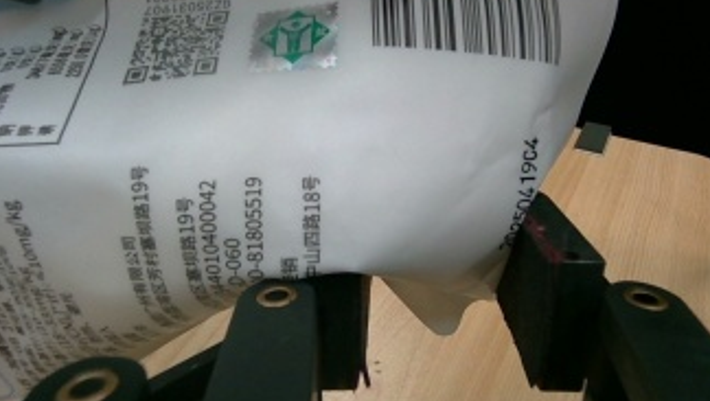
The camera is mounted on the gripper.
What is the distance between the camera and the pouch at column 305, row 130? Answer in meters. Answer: 0.066 m
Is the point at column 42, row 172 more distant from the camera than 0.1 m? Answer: no
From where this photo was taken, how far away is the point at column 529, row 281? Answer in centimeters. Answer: 7.6 cm
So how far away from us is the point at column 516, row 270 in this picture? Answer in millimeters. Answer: 81 mm
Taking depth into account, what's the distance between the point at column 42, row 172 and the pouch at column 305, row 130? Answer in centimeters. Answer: 3.6 cm
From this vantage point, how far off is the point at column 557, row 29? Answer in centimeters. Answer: 6.8 cm
